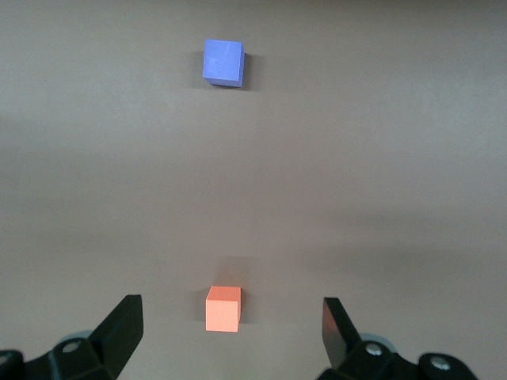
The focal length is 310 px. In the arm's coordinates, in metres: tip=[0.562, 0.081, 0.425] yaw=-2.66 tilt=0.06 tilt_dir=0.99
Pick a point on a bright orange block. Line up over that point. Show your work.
Bright orange block: pixel (224, 298)
Going straight down, the gripper lands at: (258, 190)
Gap right in the picture ≈ -0.066 m
Gap up in the picture ≈ -0.201 m
Picture right, in the arm's axes = (cos(yaw), sin(yaw)) = (cos(-2.66), sin(-2.66)) = (-0.886, -0.463)
Picture up, in the arm's axes = (-sin(yaw), cos(yaw)) = (0.463, -0.886)
Move = gap right * picture right + gap up * picture up = -0.066 * (-0.886, -0.463) + (-0.201) * (0.463, -0.886) = (-0.035, 0.209) m
Goal = tip + move = (0.562, 0.081) + (-0.035, 0.209) = (0.527, 0.290) m
Length of the move = sqrt((-0.035)^2 + 0.209^2) = 0.212 m
Lined up before moving (within 0.02 m)? 0.212 >= 0.02, so no
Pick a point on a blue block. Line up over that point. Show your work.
Blue block: pixel (224, 55)
Going straight down, the gripper lands at: (258, 190)
Gap right in the picture ≈ -0.050 m
Gap up in the picture ≈ 0.228 m
Picture right, in the arm's axes = (cos(yaw), sin(yaw)) = (cos(-2.66), sin(-2.66)) = (-0.886, -0.463)
Picture up, in the arm's axes = (-sin(yaw), cos(yaw)) = (0.463, -0.886)
Move = gap right * picture right + gap up * picture up = -0.050 * (-0.886, -0.463) + 0.228 * (0.463, -0.886) = (0.150, -0.179) m
Goal = tip + move = (0.562, 0.081) + (0.150, -0.179) = (0.712, -0.098) m
Length of the move = sqrt(0.150^2 + (-0.179)^2) = 0.234 m
Lined up before moving (within 0.02 m)? 0.234 >= 0.02, so no
